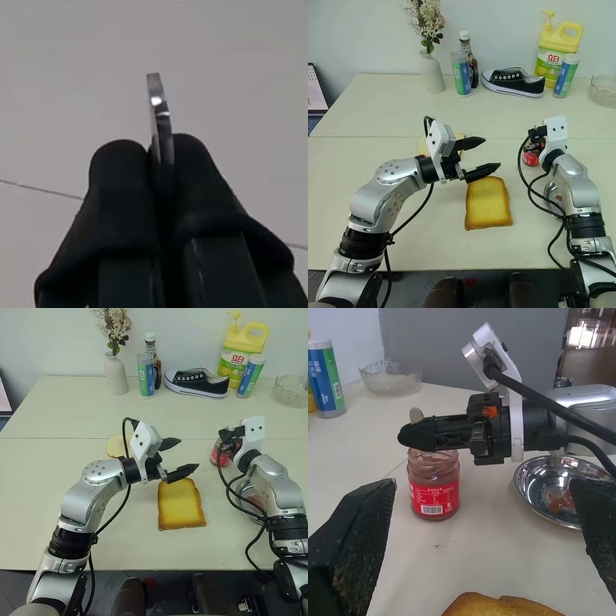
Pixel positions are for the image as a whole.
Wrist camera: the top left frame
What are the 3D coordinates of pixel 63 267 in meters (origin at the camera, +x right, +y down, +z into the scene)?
(-0.012, 0.015, 0.066)

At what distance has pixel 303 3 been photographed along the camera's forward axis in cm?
37.2

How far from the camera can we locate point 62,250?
7.1 centimetres

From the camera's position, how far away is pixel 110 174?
82 millimetres

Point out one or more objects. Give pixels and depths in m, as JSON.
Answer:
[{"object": "spoon", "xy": [156, 113], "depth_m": 0.084}]

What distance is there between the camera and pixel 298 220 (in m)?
0.222

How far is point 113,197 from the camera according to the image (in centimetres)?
7.5

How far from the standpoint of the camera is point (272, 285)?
0.070 m

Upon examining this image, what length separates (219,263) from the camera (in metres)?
0.065

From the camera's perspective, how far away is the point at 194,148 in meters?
0.089

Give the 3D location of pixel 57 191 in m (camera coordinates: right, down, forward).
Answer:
(-0.043, 0.017, 0.229)
